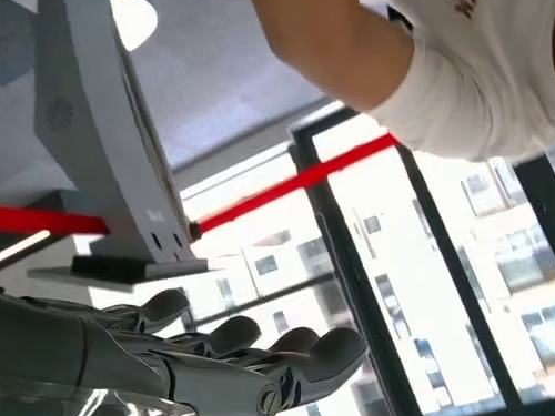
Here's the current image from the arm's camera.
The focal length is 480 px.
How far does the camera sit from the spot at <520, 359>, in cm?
265
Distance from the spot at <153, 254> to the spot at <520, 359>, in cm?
237
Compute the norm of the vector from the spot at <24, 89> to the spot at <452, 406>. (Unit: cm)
270
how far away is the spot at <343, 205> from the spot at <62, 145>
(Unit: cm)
218
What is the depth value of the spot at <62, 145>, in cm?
115
